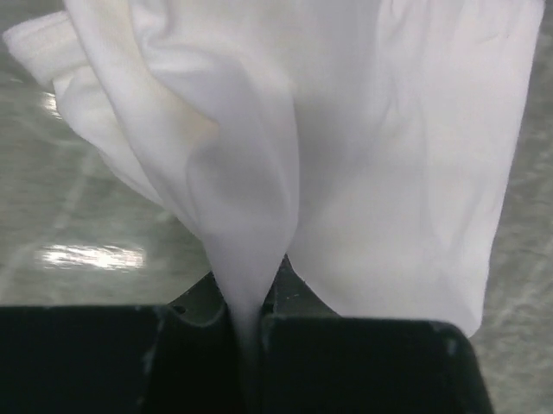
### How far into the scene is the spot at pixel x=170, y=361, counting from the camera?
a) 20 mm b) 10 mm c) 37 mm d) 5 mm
c)

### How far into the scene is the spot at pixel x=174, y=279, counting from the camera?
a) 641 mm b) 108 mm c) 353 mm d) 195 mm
d)

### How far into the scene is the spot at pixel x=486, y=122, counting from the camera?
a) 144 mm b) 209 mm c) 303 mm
b)

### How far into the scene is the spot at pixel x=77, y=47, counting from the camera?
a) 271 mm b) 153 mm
b)

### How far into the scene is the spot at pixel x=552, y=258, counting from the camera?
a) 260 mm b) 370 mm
a)

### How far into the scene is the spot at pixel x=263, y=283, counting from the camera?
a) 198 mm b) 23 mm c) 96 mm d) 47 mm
c)

